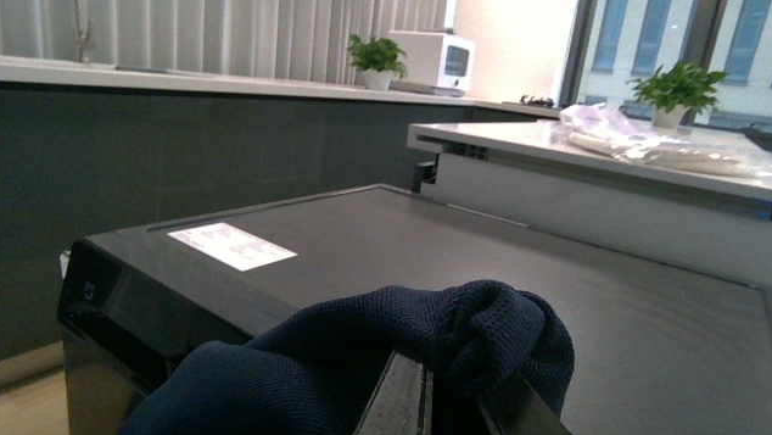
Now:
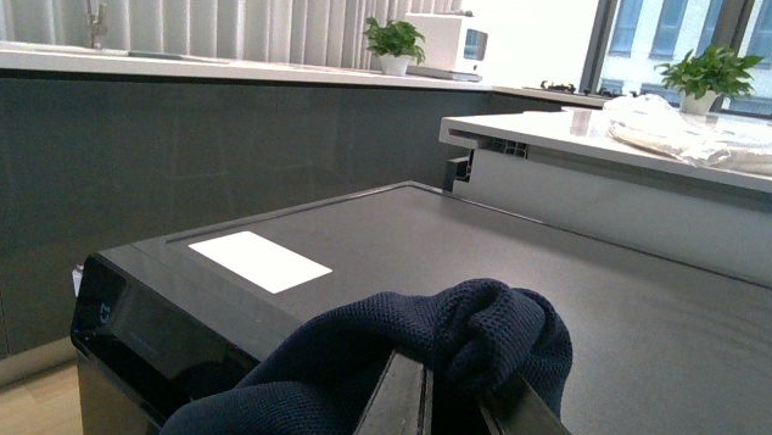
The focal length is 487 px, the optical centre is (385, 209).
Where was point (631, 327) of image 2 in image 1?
[563, 302]
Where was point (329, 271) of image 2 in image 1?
[295, 255]
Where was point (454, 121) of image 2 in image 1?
[421, 127]
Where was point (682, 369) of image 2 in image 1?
[601, 333]
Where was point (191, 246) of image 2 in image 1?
[170, 234]
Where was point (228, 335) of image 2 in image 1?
[198, 301]
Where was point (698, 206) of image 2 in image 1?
[637, 201]
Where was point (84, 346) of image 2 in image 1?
[70, 322]
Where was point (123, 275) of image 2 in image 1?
[108, 257]
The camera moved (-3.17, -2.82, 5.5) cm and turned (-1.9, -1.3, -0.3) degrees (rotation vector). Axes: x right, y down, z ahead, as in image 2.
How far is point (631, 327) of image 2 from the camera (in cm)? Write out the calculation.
In image 1: (563, 302)
Lens distortion: small
With the camera's turn undone = (563, 302) rotated by (1.9, 1.3, 0.3) degrees = (574, 287)
Parallax in x = 574 − 631 = -57 px
Pixels from centre = 574 − 385 = 189 px
Depth = (focal length × move right − pixels from centre × move ahead) ÷ parallax = (487 × (-3.17) − 189 × 5.5) ÷ (-57) = (-1543.79 − 1039.5) ÷ (-57) = -2583.29 ÷ (-57) = 45.3 cm
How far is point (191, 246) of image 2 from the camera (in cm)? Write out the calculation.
In image 1: (170, 234)
Lens distortion: small
With the camera's turn undone = (170, 234) rotated by (1.9, 1.3, 0.3) degrees = (183, 217)
Parallax in y = 217 − 246 = -29 px
Pixels from centre = 217 − 209 = 8 px
Depth = (focal length × move down − pixels from centre × move ahead) ÷ parallax = (487 × (-2.82) − 8 × 5.5) ÷ (-29) = (-1373.34 − 44) ÷ (-29) = -1417.34 ÷ (-29) = 48.9 cm
